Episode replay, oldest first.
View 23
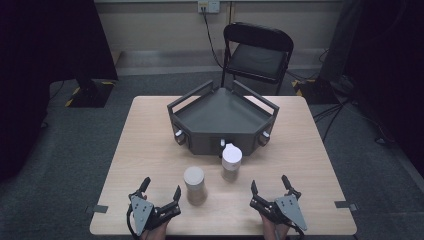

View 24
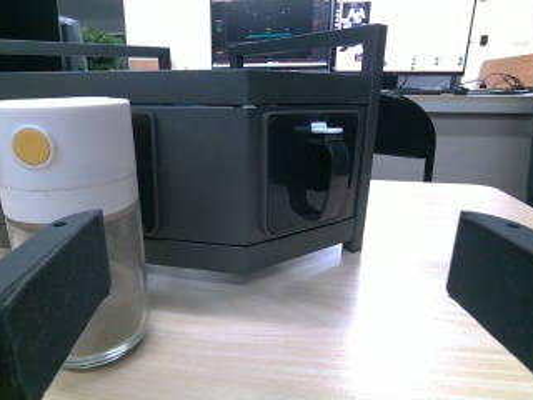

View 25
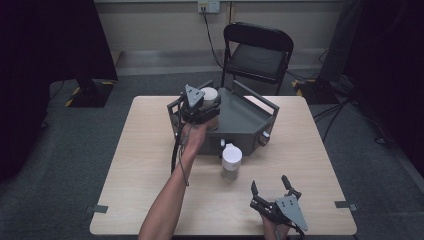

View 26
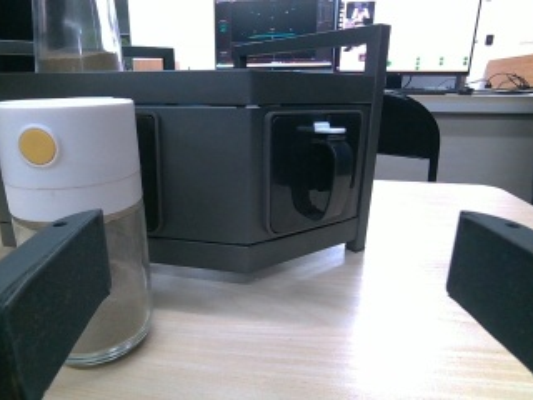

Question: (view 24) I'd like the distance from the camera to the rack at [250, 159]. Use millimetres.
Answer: 224

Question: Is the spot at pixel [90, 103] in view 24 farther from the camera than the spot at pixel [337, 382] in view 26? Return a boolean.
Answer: False

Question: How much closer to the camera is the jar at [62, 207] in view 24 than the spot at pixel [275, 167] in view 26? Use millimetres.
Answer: 85

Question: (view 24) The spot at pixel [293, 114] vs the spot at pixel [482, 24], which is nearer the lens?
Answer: spot at pixel [293, 114]

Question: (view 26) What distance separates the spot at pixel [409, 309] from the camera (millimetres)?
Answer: 236

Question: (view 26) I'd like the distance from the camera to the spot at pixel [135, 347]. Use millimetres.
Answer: 193

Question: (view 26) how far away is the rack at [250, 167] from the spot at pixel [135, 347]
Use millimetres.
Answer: 123

